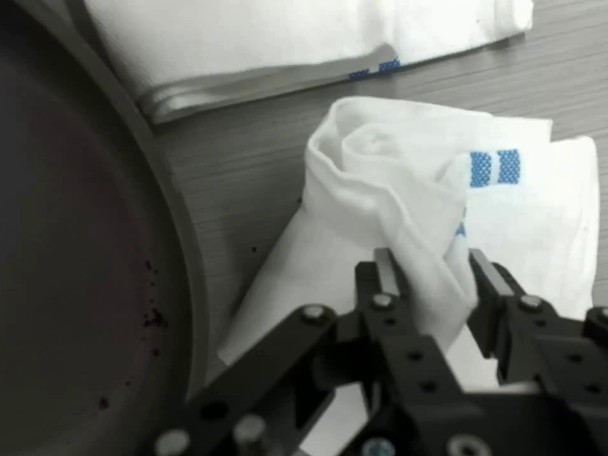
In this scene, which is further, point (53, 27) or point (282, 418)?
point (53, 27)

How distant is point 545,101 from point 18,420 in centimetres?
32.3

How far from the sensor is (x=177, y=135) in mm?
233

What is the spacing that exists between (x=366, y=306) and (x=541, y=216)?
12.4cm

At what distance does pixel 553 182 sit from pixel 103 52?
21.4 centimetres

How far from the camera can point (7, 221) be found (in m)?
0.243

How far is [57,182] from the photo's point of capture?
23.6 centimetres

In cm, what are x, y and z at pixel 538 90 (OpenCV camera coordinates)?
(11.3, -6.7, 21.6)

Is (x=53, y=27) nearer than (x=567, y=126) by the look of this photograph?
Yes

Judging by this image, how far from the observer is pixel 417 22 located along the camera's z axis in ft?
0.658

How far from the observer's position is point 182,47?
194 mm

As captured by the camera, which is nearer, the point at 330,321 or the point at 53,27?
the point at 330,321

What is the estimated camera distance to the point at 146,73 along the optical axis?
196 mm

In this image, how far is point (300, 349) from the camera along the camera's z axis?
105 mm

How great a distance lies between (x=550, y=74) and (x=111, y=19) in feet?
0.650

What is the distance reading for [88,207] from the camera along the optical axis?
0.239 m

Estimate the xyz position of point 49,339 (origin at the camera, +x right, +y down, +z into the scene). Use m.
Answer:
(-0.134, 0.059, 0.257)
